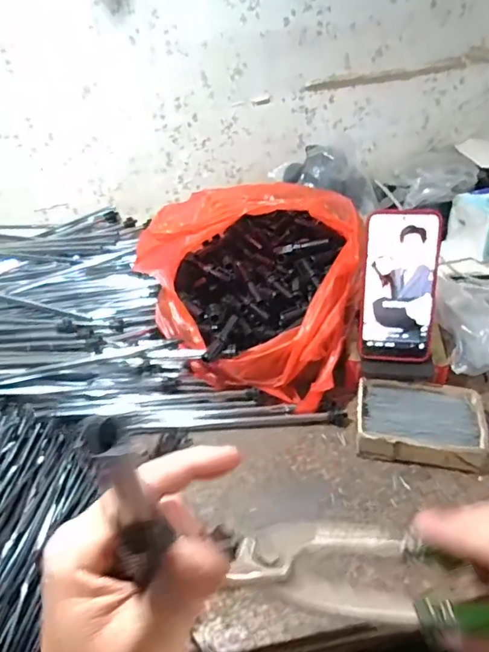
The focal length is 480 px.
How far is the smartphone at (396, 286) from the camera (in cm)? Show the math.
Opposite edges: (406, 210), (395, 362)
True size parallel to the image plane ≈ 16.8 cm
Size in pixels = √((406 - 395)² + (362 - 210)²) = 152 px
Depth = focal length × true size / size in pixels = 480 × 16.8 / 152 = 53.1 cm
